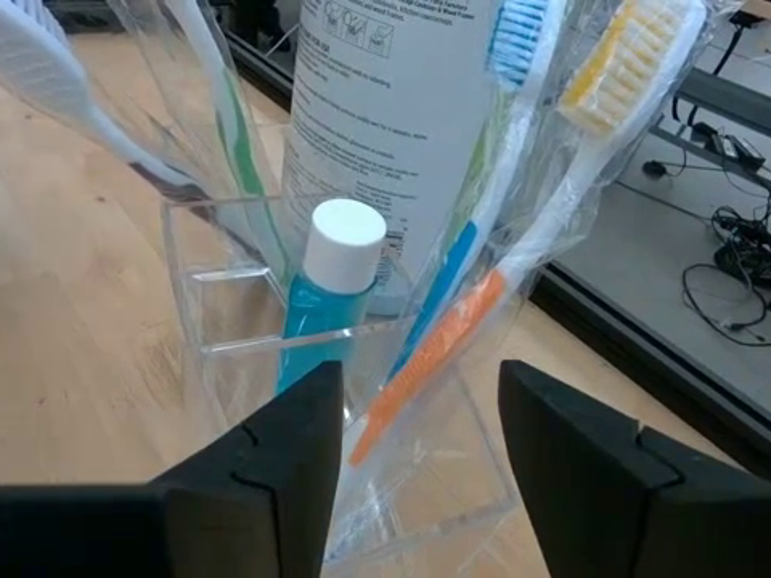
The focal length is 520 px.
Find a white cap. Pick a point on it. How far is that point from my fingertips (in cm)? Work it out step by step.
Where the fingertips would meet: pixel (420, 379), depth ≈ 10.9 cm
White cap: pixel (347, 223), depth ≈ 15.0 cm
Forward = object depth - fingertip depth = 15.0 - 10.9 = 4.1 cm
Right of the fingertips ≈ -1.7 cm
Down from the fingertips ≈ -3.8 cm
Straight-line distance = √(forward² + right² + down²) = √(4.1² + (-1.7)² + (-3.8)²) = 5.8 cm
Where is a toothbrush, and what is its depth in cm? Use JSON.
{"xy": [615, 90], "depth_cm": 11.4}
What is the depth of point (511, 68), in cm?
13.4
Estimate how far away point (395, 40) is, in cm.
17.5
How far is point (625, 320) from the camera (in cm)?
27.2
